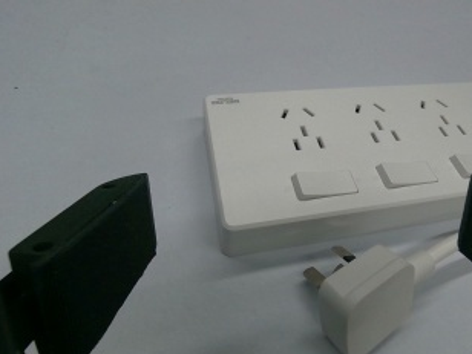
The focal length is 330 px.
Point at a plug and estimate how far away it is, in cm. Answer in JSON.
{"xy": [367, 288], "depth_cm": 11.6}
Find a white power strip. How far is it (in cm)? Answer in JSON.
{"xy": [342, 163], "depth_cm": 16.5}
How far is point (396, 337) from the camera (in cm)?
14.1
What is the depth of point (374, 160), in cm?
16.8
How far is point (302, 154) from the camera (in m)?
0.165
